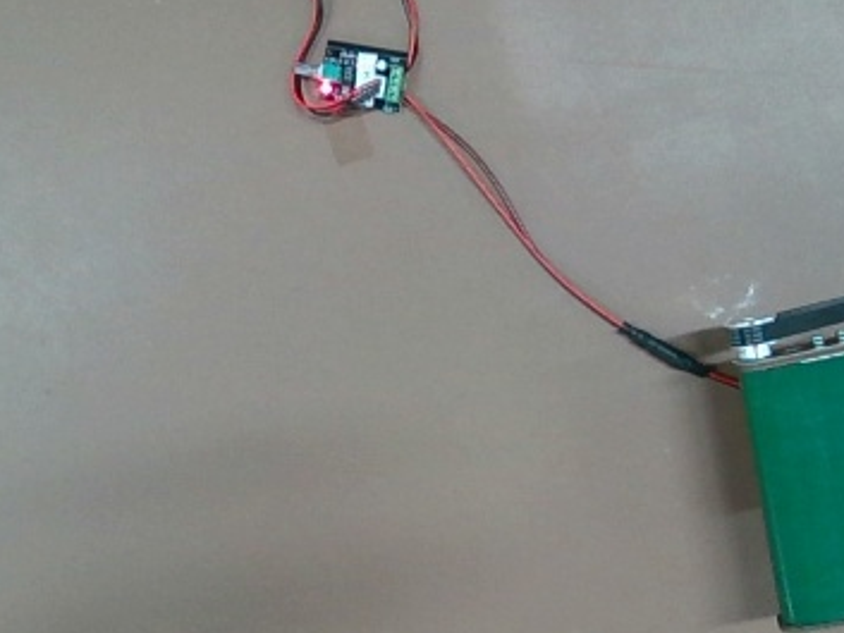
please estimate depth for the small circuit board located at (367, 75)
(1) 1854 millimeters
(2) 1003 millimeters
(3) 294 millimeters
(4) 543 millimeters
(4)
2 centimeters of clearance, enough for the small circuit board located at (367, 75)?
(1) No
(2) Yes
(1)
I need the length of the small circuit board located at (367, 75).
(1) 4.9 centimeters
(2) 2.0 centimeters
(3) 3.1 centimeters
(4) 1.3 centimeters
(1)
